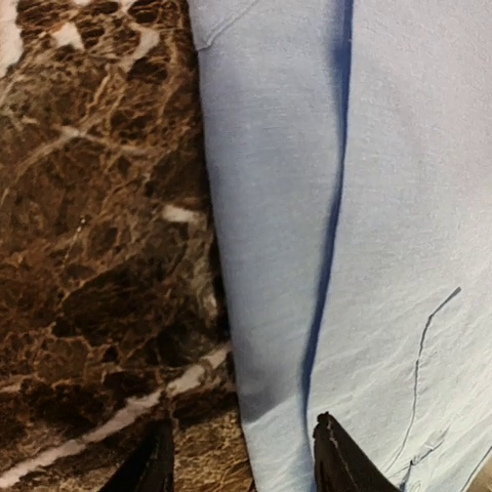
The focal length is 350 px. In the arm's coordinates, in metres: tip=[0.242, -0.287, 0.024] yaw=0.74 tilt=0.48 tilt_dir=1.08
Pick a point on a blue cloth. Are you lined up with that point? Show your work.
Blue cloth: at (447, 132)
Where the gripper would land: (230, 412)
Offset right in the image ≈ 0.081 m
Offset up in the image ≈ 0.086 m
Image right, in the arm's axes = (cos(yaw), sin(yaw)) = (cos(0.74), sin(0.74)) = (0.738, 0.674)
Image up, in the arm's axes = (-sin(yaw), cos(yaw)) = (-0.674, 0.738)
Move = offset right · image right + offset up · image up = 0.081 · (0.738, 0.674) + 0.086 · (-0.674, 0.738) = (0.002, 0.118) m
Goal = tip + move = (0.242, -0.287) + (0.002, 0.118) = (0.244, -0.169) m
Distance to move = √(0.002² + 0.118²) = 0.118 m
Lined up (within 0.02 m)? 0.118 ≥ 0.02, so no
